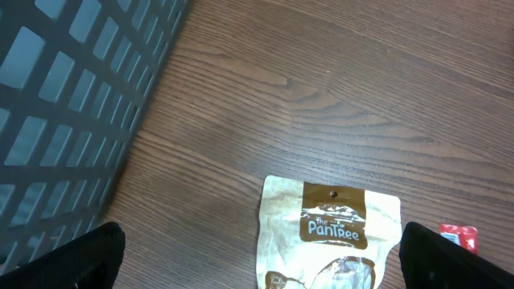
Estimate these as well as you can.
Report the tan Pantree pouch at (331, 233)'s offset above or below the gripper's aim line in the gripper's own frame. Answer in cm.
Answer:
Down by 13.8 cm
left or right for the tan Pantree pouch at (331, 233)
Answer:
Right
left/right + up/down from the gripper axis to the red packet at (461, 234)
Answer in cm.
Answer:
Right by 23.5 cm and down by 15.0 cm
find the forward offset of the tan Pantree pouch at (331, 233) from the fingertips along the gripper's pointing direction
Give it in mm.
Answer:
142 mm
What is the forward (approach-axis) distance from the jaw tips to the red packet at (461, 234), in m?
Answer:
0.152 m
